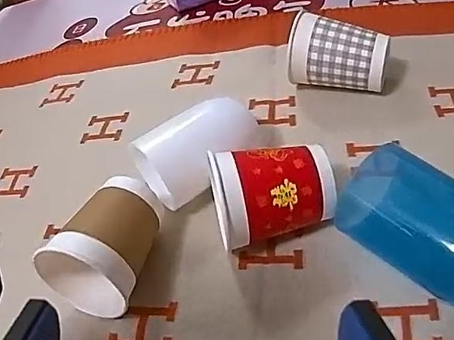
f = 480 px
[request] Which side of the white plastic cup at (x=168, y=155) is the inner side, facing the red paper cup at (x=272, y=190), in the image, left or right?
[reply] right
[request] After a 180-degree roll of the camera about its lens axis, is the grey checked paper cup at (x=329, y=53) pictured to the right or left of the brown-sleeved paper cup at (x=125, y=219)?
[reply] left
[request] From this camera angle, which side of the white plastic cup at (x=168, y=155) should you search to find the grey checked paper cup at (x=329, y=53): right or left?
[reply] right
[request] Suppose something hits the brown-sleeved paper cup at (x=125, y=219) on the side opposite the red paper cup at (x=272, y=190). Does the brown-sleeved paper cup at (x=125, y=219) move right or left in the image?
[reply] right
